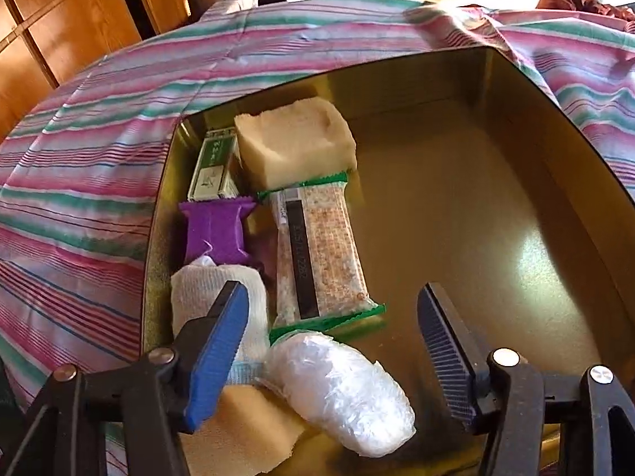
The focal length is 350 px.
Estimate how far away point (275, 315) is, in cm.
18.0
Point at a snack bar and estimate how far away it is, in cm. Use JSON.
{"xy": [325, 259], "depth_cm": 19.1}
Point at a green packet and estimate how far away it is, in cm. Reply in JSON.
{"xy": [213, 171], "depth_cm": 24.4}
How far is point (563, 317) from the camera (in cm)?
16.7
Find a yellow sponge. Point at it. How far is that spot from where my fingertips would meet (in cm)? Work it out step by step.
Where the fingertips would meet: pixel (330, 286), depth ≈ 13.1 cm
Yellow sponge: pixel (297, 139), depth ≈ 23.3 cm
Ahead = object depth − fingertip depth = 23.3 − 13.1 = 10.2 cm
Right of the fingertips ≈ -2.3 cm
Down from the fingertips ≈ -7.3 cm
Total distance = √(ahead² + right² + down²) = √(10.2² + (-2.3)² + (-7.3)²) = 12.8 cm
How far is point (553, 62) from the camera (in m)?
0.33
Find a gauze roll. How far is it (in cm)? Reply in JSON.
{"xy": [198, 295], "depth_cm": 16.6}
